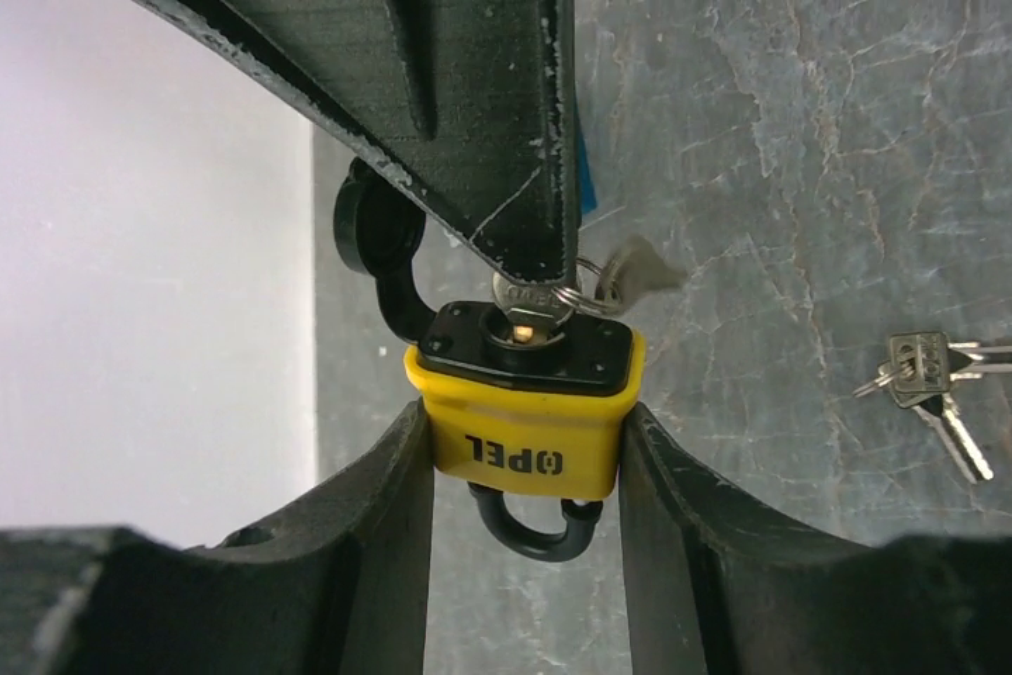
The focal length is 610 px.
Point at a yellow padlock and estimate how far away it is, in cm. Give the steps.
Position in the image: (526, 428)
Edge pixels: (416, 387), (626, 414)
Span in pixels = sqrt((626 - 416)**2 + (414 - 387)**2) = 212 px
Real span ~ 4.3 cm
Depth = focal length * real span / span in pixels = 610 * 4.3 / 212 = 12.4 cm
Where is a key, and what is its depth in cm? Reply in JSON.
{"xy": [936, 408], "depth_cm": 17.3}
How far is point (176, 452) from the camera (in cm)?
54.8
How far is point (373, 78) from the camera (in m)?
0.09
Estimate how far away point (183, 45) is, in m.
0.50
